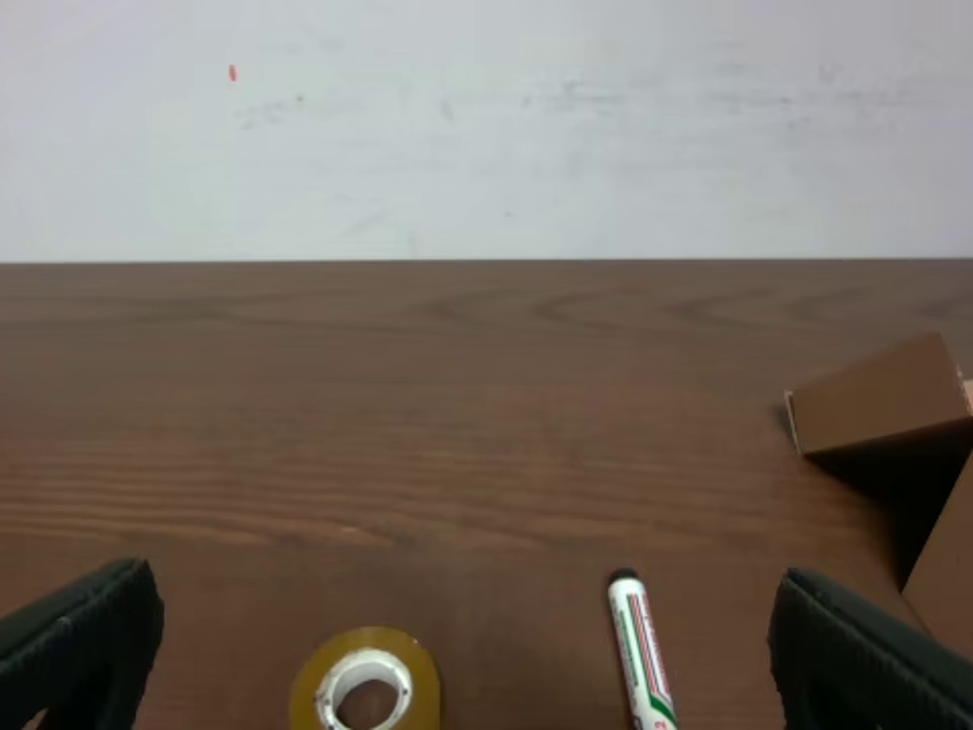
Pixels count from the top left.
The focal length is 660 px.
From the camera's view, does the tape at (376, 651) sit left or right of the gripper?
a. right
b. left
=> b
Horizontally in the photo, is the path from the marker at (627, 595) to the tape at (376, 651) to the right or to the left?
a. right
b. left
=> b
